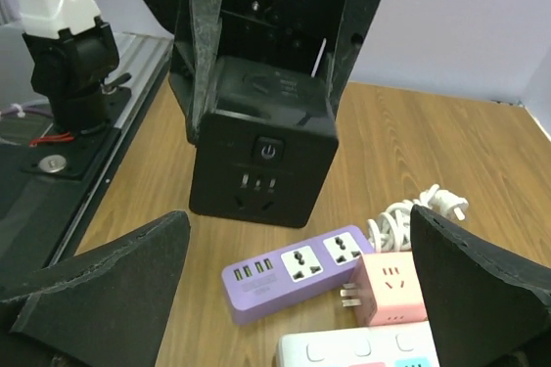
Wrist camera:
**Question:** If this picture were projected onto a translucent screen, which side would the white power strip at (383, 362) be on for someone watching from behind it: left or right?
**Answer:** Left.

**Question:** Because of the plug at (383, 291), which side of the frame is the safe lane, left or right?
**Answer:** Left.

